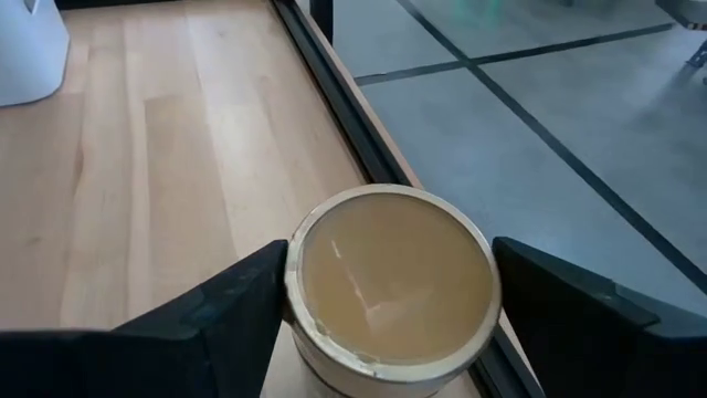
camera to the tan-topped cylindrical cardboard spice jar seen at (389, 281) distance pls
around 0.107 meters
What's the distance to the surface at (613, 127) from the camera position?
around 1.680 meters
Which one is less deep in the scene, the surface at (494, 18) or the surface at (77, 221)?
the surface at (77, 221)
